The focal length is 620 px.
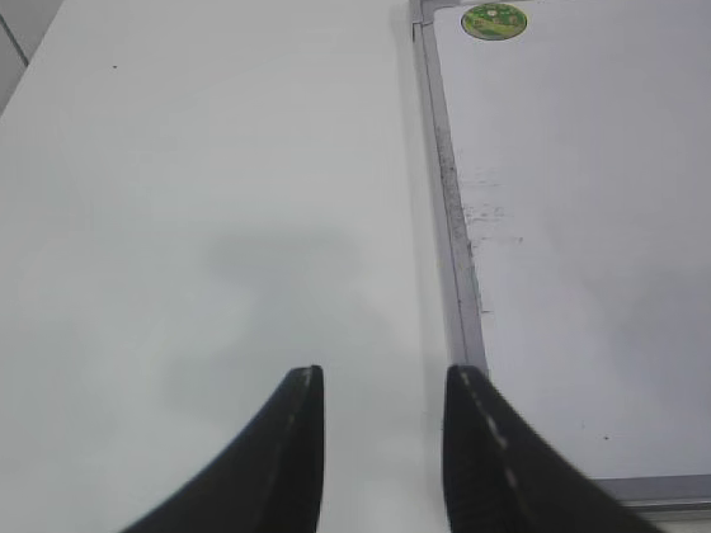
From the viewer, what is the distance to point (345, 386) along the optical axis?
0.348 meters

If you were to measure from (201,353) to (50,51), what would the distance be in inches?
14.88

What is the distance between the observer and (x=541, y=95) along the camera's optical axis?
481 millimetres

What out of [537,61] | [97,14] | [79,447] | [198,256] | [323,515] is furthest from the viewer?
[97,14]

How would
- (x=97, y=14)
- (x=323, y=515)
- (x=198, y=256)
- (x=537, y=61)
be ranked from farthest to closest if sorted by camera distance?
(x=97, y=14)
(x=537, y=61)
(x=198, y=256)
(x=323, y=515)

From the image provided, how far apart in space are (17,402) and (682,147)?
45.3 cm

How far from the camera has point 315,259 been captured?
40.4 centimetres

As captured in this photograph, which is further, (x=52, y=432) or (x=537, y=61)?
(x=537, y=61)

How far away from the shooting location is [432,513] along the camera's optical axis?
11.92 inches

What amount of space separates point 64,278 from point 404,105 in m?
0.276

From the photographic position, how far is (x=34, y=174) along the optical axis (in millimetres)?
478

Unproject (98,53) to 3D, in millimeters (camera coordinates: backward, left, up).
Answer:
(-572, 233, 193)

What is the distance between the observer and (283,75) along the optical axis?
53.0 cm

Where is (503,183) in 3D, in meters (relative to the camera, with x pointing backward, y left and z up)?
(-0.428, -0.102, 0.058)

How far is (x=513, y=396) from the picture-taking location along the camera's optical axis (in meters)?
0.334

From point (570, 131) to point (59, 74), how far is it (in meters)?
0.437

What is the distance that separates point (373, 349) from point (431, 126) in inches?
7.76

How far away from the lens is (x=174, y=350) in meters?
0.372

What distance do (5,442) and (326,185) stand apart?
0.808ft

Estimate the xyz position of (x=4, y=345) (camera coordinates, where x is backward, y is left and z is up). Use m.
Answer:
(-0.385, 0.210, -0.047)

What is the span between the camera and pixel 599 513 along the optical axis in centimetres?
7.2

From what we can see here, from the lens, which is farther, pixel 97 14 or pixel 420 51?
pixel 97 14

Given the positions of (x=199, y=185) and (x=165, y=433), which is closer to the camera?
(x=165, y=433)
